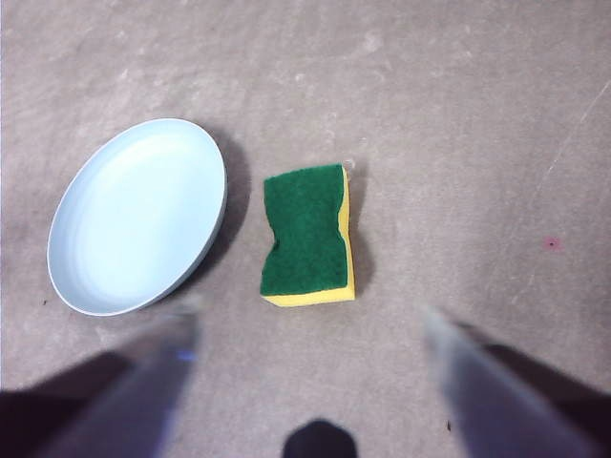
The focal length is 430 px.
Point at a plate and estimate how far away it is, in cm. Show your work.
Pixel: (139, 216)
Endpoints: (73, 308), (202, 129)
Apparent size = sqrt((202 - 73)^2 + (308 - 129)^2) = 221 px
Real size ≈ 19.7 cm
Depth = focal length * real size / apparent size = 430 * 19.7 / 221 = 38.3 cm
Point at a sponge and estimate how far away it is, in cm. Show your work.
Pixel: (308, 234)
Endpoints: (300, 169), (308, 304)
Apparent size = sqrt((308 - 300)^2 + (304 - 169)^2) = 135 px
Real size ≈ 10.3 cm
Depth = focal length * real size / apparent size = 430 * 10.3 / 135 = 32.8 cm
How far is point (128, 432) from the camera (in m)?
0.087
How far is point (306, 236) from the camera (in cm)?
31.1
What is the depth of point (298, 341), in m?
0.318
